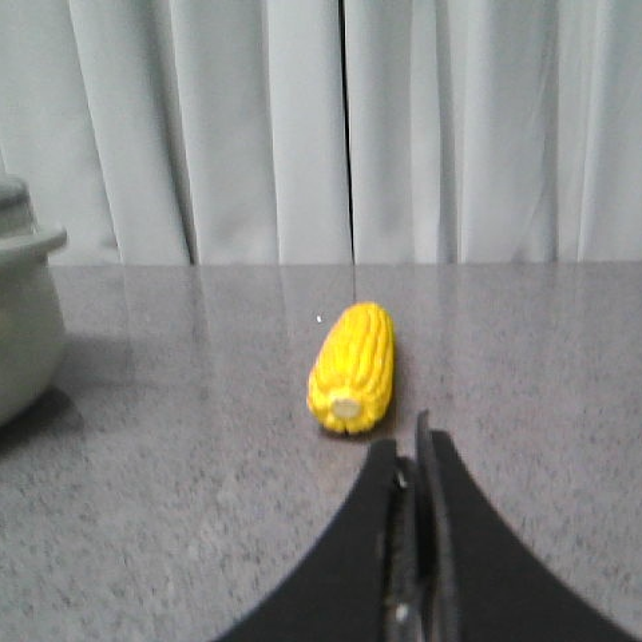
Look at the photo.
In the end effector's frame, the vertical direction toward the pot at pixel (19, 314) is down.
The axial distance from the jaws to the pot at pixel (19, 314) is 0.267 m.
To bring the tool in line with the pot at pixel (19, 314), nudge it left.
